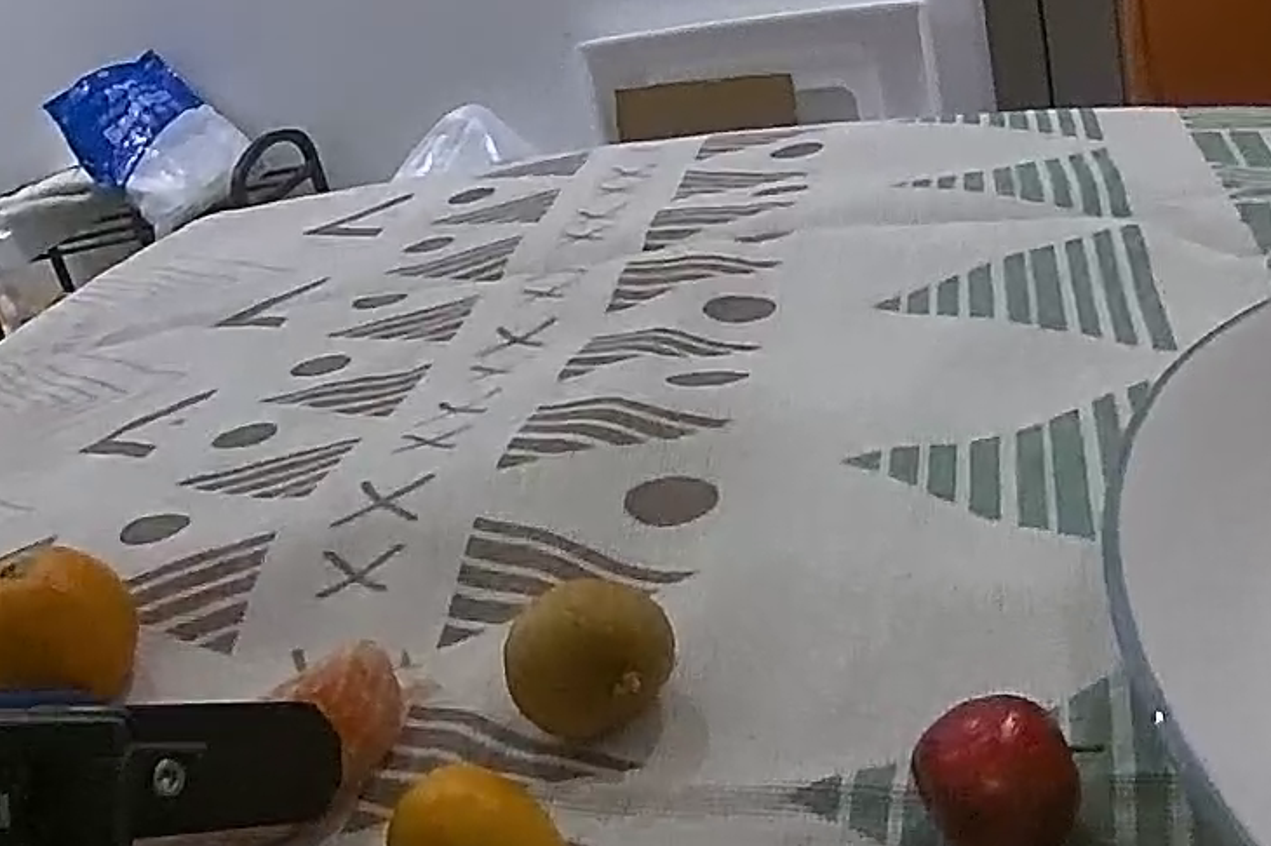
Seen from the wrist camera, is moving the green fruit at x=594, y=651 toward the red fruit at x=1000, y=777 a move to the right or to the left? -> Right.
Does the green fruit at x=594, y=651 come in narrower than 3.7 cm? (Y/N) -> Y.
